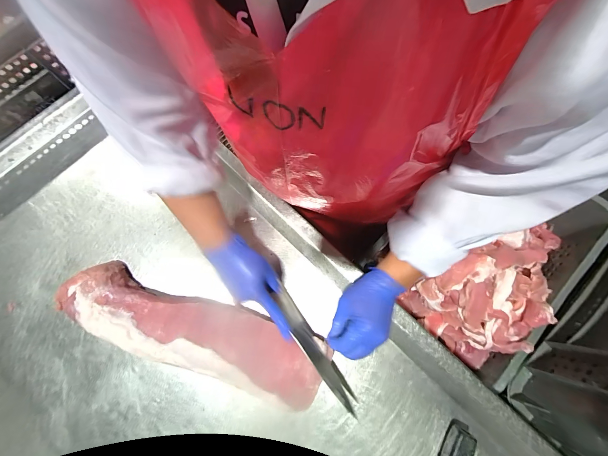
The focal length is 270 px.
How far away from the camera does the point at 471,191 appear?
1.050ft

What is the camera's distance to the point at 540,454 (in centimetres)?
39.4

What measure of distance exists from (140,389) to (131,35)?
51.9 centimetres

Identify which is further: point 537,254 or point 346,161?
point 537,254

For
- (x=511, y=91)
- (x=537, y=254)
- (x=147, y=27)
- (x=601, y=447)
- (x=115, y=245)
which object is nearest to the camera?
(x=511, y=91)

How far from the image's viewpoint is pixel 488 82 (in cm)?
18.4

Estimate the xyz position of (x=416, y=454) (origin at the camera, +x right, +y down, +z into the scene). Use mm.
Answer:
(178, 357, 419)

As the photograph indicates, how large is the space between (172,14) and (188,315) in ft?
1.295

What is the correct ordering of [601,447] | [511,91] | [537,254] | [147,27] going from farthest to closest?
[537,254] > [601,447] > [147,27] > [511,91]

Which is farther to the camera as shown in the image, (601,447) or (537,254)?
(537,254)

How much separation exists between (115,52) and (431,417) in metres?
0.641

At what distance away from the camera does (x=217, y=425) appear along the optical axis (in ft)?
1.442

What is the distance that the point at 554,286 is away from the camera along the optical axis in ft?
1.887

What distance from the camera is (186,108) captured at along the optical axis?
34.9 cm

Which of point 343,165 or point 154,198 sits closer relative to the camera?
point 343,165

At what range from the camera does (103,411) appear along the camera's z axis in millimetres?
446

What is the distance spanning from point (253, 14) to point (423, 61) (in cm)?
11.4

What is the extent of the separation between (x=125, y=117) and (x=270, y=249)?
12.01 inches

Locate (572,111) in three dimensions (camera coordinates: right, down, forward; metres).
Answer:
(0.176, -0.077, 0.175)

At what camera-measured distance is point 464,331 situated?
1.843 feet

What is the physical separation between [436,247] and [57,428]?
2.176 ft

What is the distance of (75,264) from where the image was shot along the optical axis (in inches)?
20.34

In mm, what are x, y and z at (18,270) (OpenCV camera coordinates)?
(-555, 83, 517)
